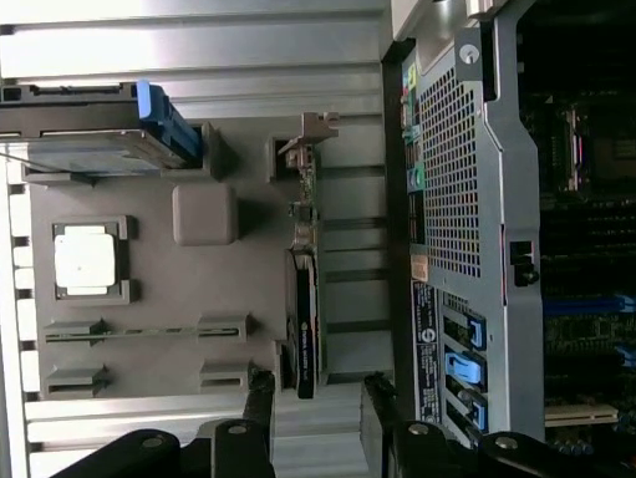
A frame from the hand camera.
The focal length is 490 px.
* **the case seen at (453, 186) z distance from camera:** 27 centimetres
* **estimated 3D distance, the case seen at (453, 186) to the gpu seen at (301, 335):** 12 centimetres
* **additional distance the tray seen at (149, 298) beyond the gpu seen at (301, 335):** 7 centimetres
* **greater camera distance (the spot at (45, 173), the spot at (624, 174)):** The spot at (624, 174)
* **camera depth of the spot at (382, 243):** 38 centimetres
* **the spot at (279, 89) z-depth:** 37 centimetres
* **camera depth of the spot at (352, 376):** 38 centimetres
